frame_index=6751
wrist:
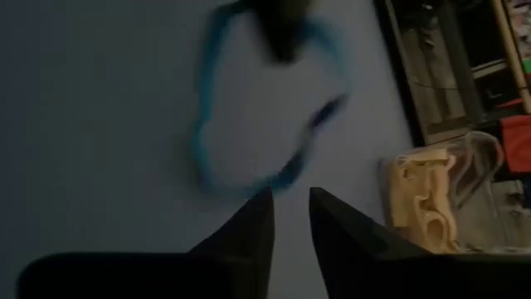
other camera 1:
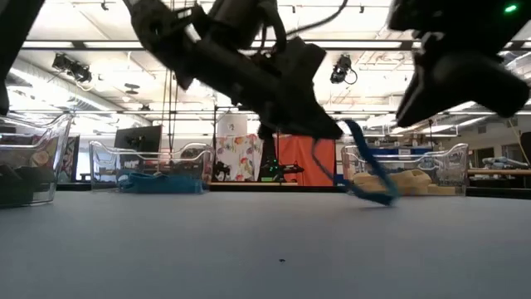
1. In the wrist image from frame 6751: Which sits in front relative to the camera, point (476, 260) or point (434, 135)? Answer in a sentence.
From the camera's viewpoint, the closer of point (476, 260) and point (434, 135) is point (476, 260).
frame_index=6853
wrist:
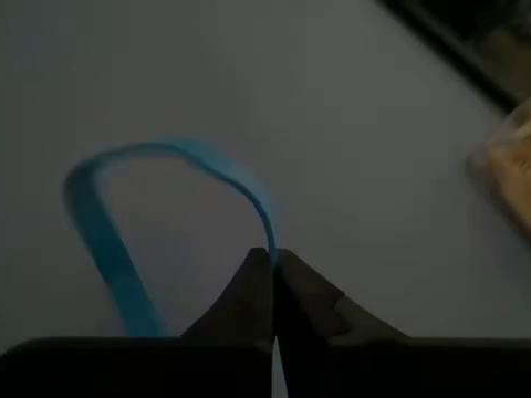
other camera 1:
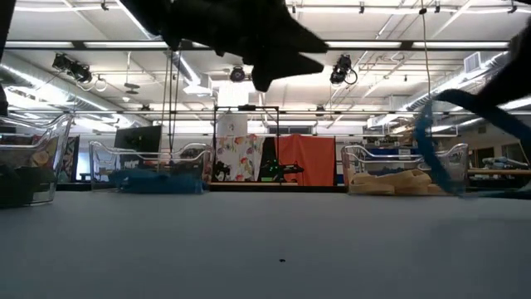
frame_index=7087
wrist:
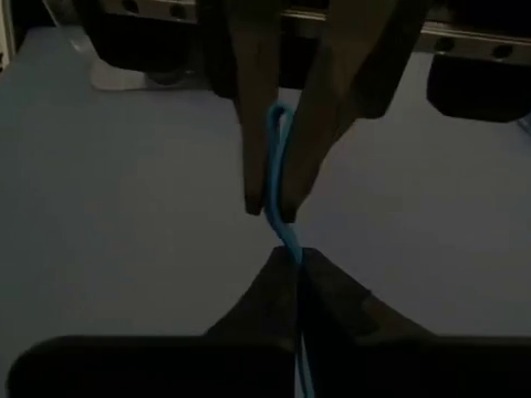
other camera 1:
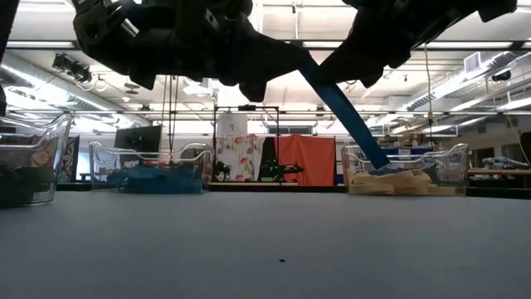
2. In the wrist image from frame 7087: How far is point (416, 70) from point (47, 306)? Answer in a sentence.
distance from point (416, 70) to point (47, 306) is roughly 17.6 inches
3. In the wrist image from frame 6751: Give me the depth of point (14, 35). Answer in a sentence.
From the look of it, point (14, 35) is 5.7 inches from the camera.
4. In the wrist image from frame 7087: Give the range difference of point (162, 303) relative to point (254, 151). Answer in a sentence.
Point (162, 303) is more remote from the camera than point (254, 151) by 5.6 inches.
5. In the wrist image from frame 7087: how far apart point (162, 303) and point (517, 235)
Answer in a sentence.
The segment joining point (162, 303) and point (517, 235) has a length of 11.0 inches.
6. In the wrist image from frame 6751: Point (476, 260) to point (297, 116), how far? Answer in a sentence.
The straight-line distance between point (476, 260) and point (297, 116) is 9.8 inches.
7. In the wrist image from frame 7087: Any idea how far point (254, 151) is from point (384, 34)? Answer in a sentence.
The real-world distance between point (254, 151) and point (384, 34) is approximately 2.2 inches.
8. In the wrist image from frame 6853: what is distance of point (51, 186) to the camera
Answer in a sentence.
The range from the camera to point (51, 186) is 8.4 inches.
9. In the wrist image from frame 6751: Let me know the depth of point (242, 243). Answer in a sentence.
The camera's distance to point (242, 243) comes out to 2.4 inches.
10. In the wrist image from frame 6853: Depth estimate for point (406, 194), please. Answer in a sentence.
From the look of it, point (406, 194) is 12.1 inches from the camera.
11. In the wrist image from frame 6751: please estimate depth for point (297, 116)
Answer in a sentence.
Point (297, 116) is at a depth of 11.0 inches.
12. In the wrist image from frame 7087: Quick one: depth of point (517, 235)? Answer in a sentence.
Along the camera's viewing axis, point (517, 235) is 11.4 inches out.
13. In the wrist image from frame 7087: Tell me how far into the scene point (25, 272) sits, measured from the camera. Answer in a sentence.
Point (25, 272) is at a depth of 10.0 inches.
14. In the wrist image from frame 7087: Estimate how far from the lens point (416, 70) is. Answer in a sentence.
Along the camera's viewing axis, point (416, 70) is 17.2 inches out.
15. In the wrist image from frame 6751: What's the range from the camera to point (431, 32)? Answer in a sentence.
From where the picture was taken, point (431, 32) is about 97.7 inches away.
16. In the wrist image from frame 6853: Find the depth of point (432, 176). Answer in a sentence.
Seen from the camera, point (432, 176) lies at a depth of 13.0 inches.
